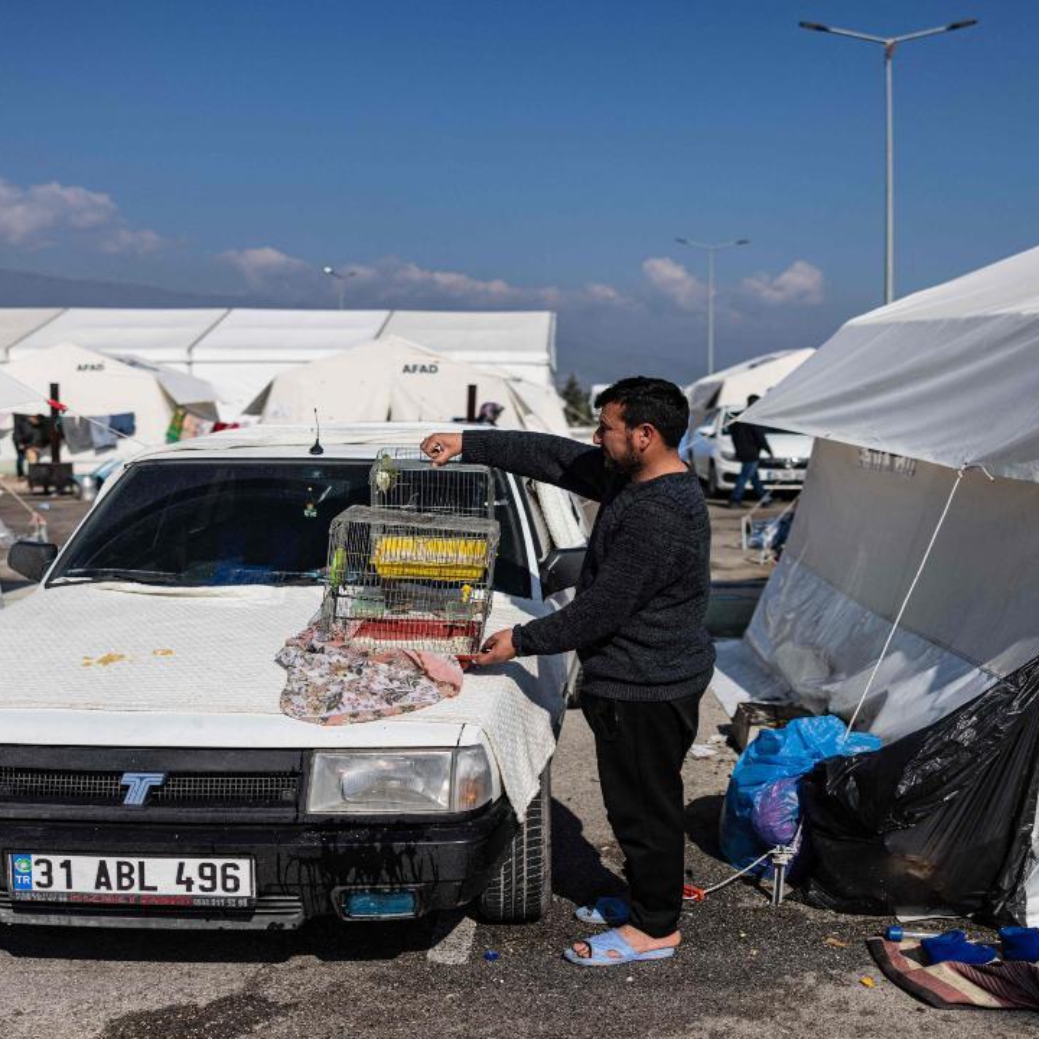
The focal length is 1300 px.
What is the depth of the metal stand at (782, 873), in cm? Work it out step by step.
Opposite edges: (792, 839), (776, 905)
Real size: about 24.2 cm
Size in pixels = sqrt((792 - 776)^2 + (905 - 839)^2) = 68 px
Distance = focal length * real size / size in pixels = 1300 * 24.2 / 68 = 462.6 cm
